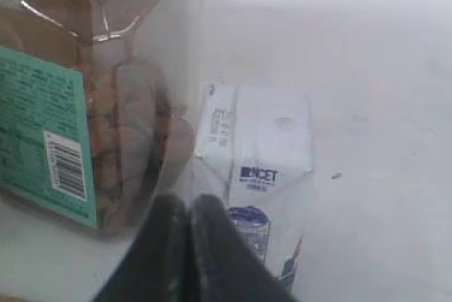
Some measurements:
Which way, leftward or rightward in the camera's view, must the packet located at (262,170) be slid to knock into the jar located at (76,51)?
Leftward
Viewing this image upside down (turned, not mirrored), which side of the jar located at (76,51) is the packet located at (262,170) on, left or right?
Left
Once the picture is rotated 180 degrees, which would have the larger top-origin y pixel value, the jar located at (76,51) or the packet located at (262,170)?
The jar
